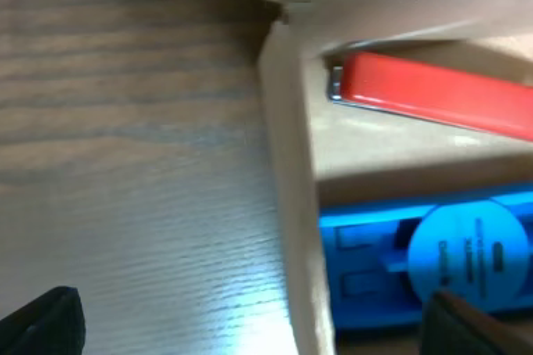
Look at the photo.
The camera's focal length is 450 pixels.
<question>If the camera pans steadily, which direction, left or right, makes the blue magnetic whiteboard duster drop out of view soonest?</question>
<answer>left</answer>
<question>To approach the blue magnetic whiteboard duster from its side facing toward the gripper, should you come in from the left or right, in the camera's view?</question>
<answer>left</answer>
